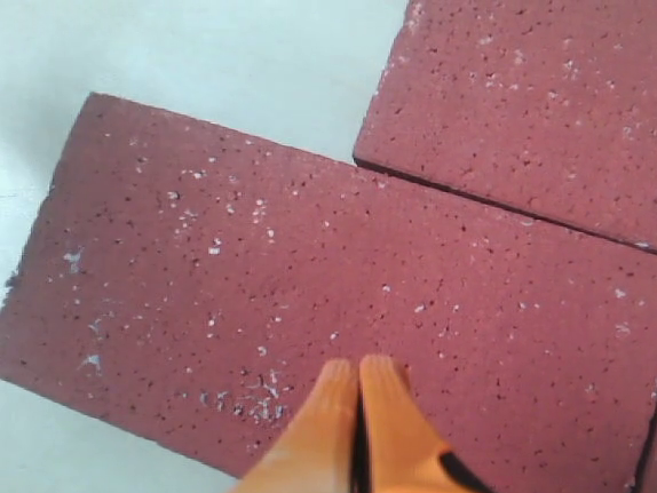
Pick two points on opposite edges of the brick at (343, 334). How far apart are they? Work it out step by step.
Actual span ≈ 23.2 cm
Edges: (29, 242), (647, 424)
Apparent span = √((647 - 29)² + (424 - 242)²) = 644 px
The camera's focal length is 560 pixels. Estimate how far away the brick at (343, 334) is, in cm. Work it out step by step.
Depth = focal length × actual span / apparent span = 560 × 23.2 / 644 = 20.2 cm
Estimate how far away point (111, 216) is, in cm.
21.9
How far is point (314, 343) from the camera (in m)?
0.201
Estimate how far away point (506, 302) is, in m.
0.194
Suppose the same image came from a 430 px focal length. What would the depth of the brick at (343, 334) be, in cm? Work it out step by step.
Depth = focal length × actual span / apparent span = 430 × 23.2 / 644 = 15.5 cm
